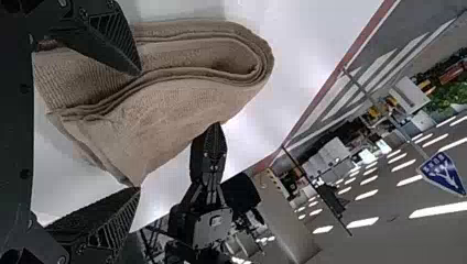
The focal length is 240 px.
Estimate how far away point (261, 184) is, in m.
6.583
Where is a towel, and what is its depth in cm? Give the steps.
Position in the image: (131, 119)
Edge pixels: (57, 127), (272, 67)
Apparent span = √((272 − 57)² + (127 − 67)²) = 223 px
Real span ≈ 24.1 cm
Depth = focal length × real span / apparent span = 240 × 24.1 / 223 = 25.9 cm
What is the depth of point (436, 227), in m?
3.984
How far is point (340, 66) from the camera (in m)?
3.165
